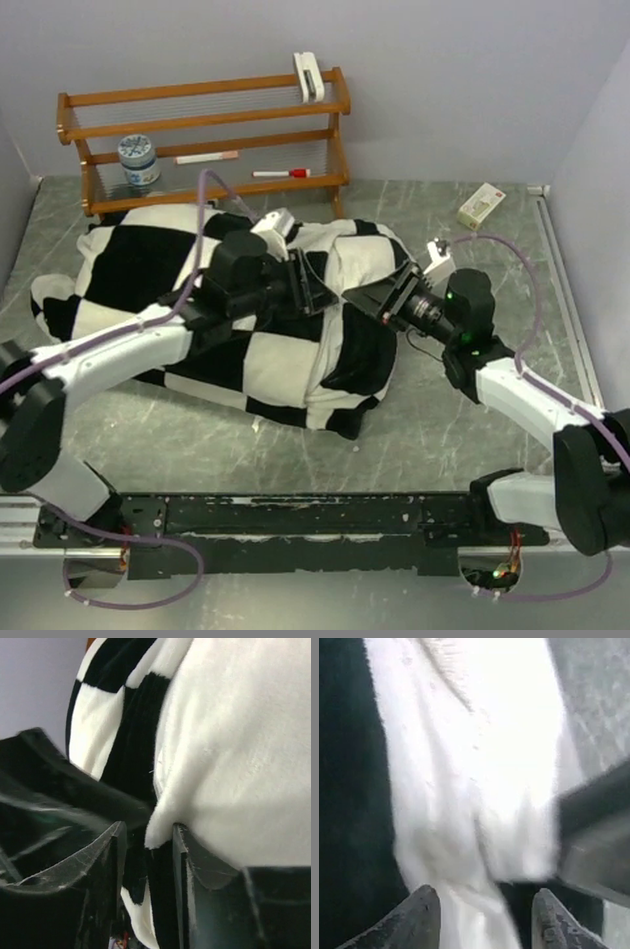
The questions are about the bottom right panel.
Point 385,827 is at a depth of 15.5 cm.
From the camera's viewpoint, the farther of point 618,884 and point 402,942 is point 618,884.
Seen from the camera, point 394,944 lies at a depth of 9.8 cm.
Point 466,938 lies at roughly 16.6 cm from the camera.
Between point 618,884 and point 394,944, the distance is 7.5 cm.
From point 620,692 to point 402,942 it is 48.2 cm.
